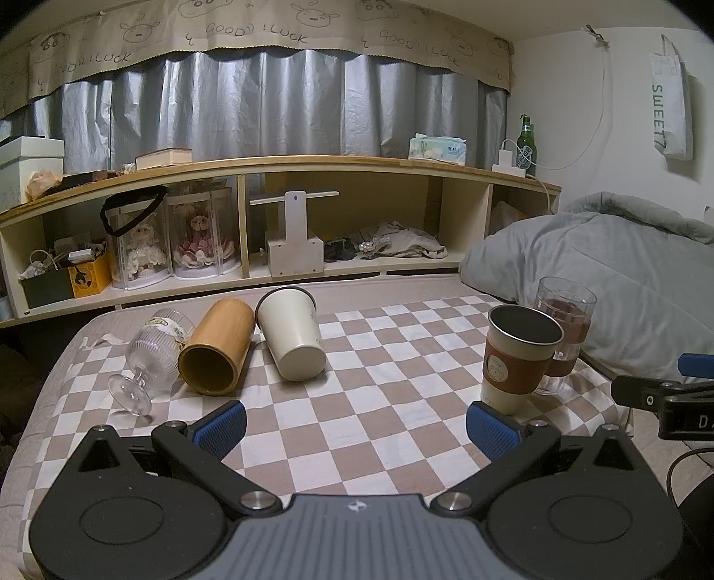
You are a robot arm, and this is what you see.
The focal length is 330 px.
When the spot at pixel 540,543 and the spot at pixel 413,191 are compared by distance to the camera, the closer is the spot at pixel 540,543.
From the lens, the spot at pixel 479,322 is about 524 mm away.
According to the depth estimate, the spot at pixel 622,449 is 63 mm from the camera.
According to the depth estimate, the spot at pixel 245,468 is 270 mm from the camera.
